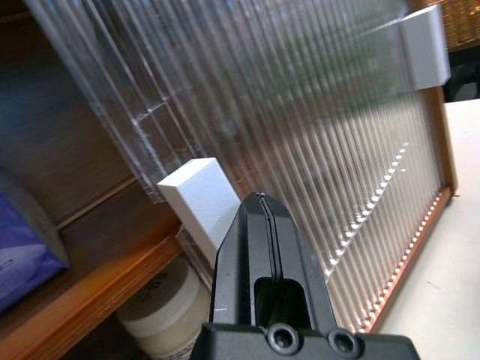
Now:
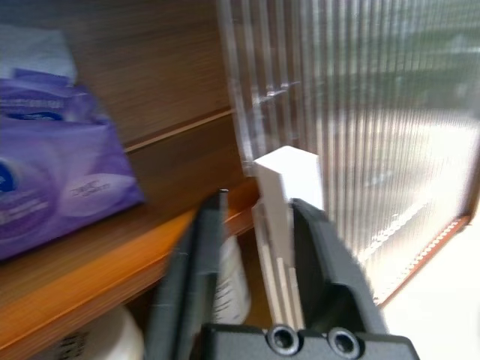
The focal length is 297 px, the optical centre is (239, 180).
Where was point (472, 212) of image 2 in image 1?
[452, 182]
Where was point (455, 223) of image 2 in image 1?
[438, 199]
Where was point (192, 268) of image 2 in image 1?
on the gripper
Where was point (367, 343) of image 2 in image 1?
on the gripper
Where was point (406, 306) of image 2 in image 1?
[410, 306]
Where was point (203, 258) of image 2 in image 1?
on the gripper
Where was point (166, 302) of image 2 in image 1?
on the gripper
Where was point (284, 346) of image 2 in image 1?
on the gripper
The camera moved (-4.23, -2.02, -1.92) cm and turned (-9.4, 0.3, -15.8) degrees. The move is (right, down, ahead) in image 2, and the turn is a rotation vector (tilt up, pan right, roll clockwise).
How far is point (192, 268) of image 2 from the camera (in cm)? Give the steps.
In image 1: it moves with the camera, so can't triangulate
Estimated depth ≈ 7.3 cm
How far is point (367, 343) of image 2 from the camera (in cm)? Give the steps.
In image 1: it moves with the camera, so can't triangulate
Estimated depth ≈ 6.1 cm
